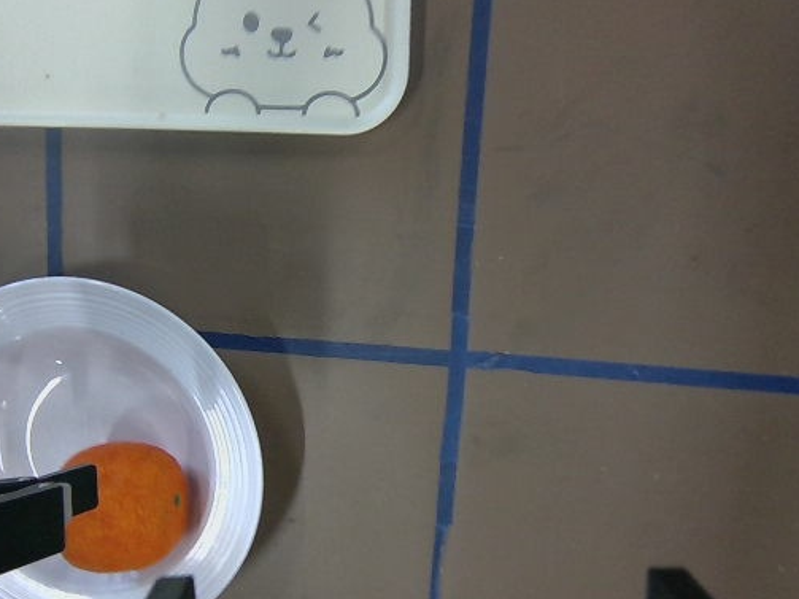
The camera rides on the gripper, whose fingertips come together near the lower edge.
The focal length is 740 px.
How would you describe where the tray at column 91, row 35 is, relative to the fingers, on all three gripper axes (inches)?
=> 6.6 to the left / 7.5 up / 11.1 forward
